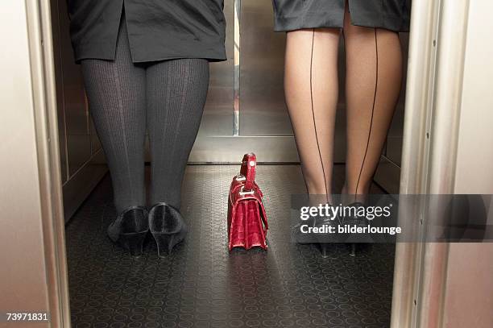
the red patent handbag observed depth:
2.1 meters.
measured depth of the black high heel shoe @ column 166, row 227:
2.0 meters.
